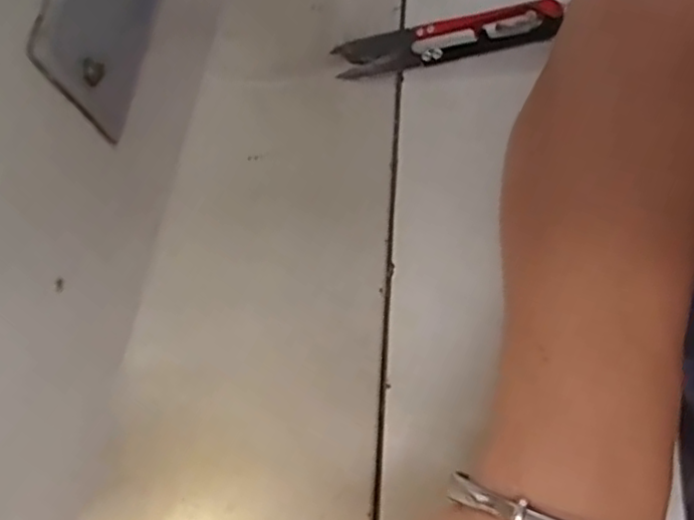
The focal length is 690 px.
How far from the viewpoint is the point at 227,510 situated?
26.0 cm

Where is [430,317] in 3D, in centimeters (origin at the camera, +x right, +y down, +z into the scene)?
(3.4, 2.4, 28.3)

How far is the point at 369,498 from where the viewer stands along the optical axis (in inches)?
10.16

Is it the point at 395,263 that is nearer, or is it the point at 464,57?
the point at 395,263

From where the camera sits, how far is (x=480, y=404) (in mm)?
270

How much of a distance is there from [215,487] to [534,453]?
0.126 metres

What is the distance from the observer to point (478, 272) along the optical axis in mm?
286

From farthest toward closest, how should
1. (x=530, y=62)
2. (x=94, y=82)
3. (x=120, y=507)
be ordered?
(x=530, y=62) > (x=120, y=507) > (x=94, y=82)

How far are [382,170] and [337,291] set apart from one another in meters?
0.061

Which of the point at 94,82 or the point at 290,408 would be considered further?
the point at 290,408

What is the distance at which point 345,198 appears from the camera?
0.309 m

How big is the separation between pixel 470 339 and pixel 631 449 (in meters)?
0.088

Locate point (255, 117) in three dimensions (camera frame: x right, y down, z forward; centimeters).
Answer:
(-4.2, -6.5, 31.4)

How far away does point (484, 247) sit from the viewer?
0.289 m

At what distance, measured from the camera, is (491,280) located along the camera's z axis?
0.284 meters

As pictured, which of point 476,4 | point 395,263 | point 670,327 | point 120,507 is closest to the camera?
point 670,327

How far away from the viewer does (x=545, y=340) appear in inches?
8.61

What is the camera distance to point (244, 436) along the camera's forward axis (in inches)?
10.65

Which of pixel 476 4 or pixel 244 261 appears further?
pixel 476 4

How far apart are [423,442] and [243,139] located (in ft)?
0.505

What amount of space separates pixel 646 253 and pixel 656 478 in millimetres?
70

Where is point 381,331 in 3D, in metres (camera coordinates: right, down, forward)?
(0.014, 0.029, 0.281)

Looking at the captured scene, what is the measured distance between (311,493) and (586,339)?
118 millimetres
